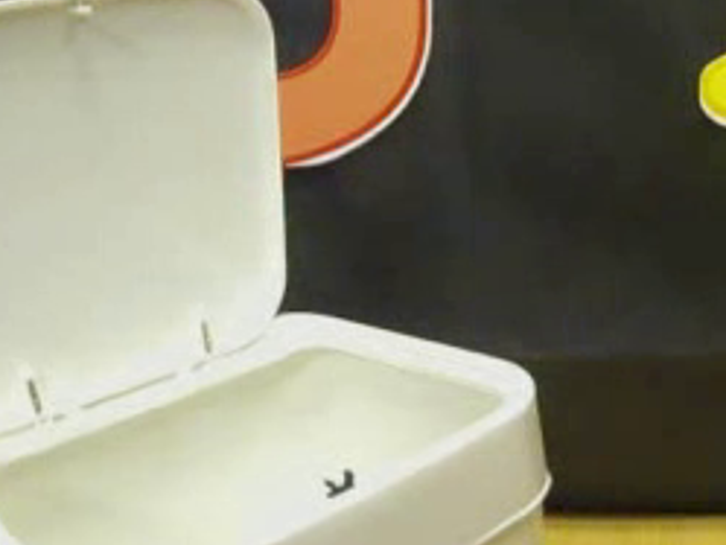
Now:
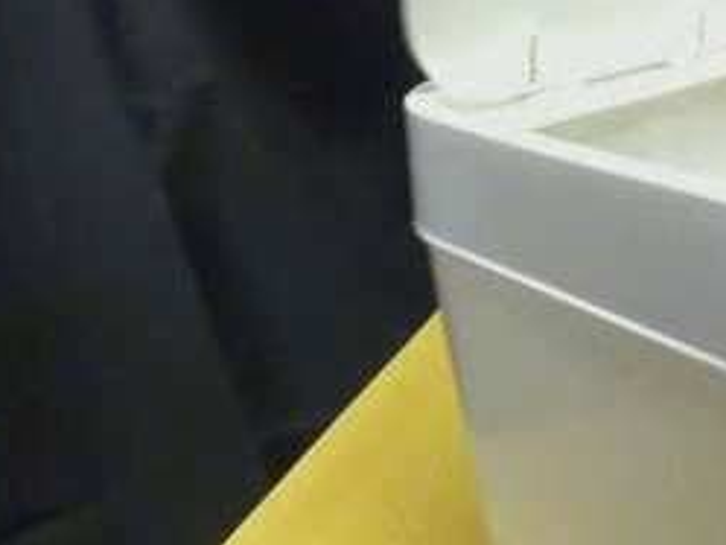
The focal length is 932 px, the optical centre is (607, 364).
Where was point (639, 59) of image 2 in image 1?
[142, 377]
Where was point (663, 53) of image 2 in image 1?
[167, 368]
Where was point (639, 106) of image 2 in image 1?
[122, 420]
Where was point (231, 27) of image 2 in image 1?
out of view
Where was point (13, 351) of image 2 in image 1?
out of view
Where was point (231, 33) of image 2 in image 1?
out of view
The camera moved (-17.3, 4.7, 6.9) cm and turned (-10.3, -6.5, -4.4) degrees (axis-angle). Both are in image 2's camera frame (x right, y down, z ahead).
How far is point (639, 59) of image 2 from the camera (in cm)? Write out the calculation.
Same point in image 1: (142, 377)
Lens distortion: too large to triangulate
Depth by eye ≈ 32.2 cm
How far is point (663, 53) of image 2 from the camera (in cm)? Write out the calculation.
Same point in image 1: (167, 368)
Lens distortion: too large to triangulate
Depth by eye ≈ 32.9 cm
